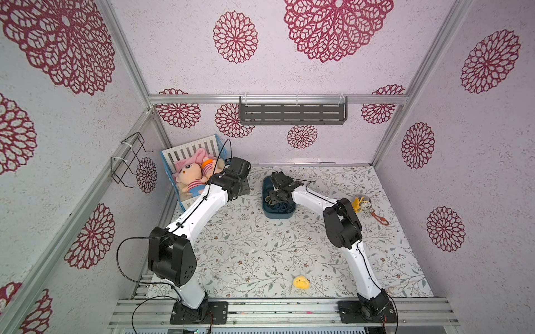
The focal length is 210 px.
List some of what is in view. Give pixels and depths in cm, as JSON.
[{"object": "pink plush doll", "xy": [187, 172], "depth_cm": 98.5}, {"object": "red orange small tool", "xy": [380, 219], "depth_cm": 100.9}]
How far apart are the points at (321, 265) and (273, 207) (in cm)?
34.2
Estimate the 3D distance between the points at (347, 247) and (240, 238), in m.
0.495
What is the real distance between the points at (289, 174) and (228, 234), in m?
0.494
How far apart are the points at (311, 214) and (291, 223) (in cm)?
12.2
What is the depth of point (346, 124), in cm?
111.1
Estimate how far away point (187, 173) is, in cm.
98.6
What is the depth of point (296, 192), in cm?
75.4
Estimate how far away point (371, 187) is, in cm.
114.1
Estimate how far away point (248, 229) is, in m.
0.978
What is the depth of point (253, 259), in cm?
88.3
